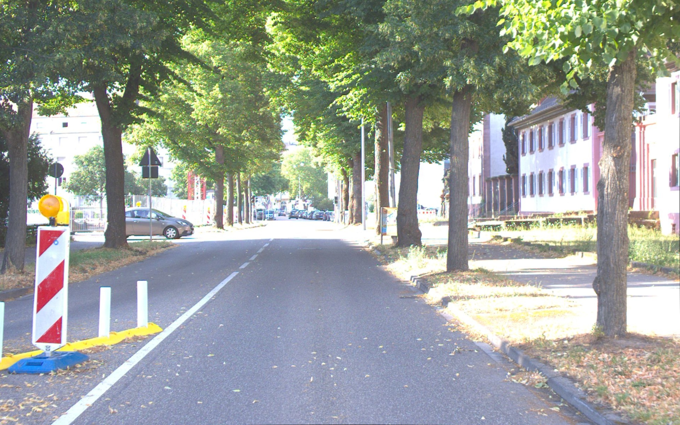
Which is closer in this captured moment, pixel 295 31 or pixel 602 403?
pixel 602 403

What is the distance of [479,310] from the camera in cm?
1591

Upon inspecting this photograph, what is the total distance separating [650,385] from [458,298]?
8755 mm

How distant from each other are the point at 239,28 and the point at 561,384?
1240 inches

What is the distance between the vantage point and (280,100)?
78781 mm

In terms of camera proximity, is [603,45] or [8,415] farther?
[603,45]

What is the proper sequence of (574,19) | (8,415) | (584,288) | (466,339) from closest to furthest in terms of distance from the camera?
(8,415)
(574,19)
(466,339)
(584,288)

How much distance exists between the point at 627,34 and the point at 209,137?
6233 cm

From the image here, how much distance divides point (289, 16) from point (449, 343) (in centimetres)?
3399

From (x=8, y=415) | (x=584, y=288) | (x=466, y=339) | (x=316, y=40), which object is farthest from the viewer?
(x=316, y=40)

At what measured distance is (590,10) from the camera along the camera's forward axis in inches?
435

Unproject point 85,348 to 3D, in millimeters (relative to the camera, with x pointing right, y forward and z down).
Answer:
(-2514, 12101, 1389)

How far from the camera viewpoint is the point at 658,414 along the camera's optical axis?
827cm

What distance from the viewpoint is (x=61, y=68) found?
2110cm

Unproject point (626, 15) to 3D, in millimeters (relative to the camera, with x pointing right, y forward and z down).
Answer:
(2499, 10493, -1654)

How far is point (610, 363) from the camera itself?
1068 cm

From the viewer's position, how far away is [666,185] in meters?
55.0

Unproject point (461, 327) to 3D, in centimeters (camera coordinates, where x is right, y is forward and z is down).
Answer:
(156, 1526, 149)

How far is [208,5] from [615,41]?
2266 cm

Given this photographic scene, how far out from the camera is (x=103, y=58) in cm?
2245

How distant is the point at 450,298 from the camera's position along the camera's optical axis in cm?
1838

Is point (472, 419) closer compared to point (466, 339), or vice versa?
point (472, 419)

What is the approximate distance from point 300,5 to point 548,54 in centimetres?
2969
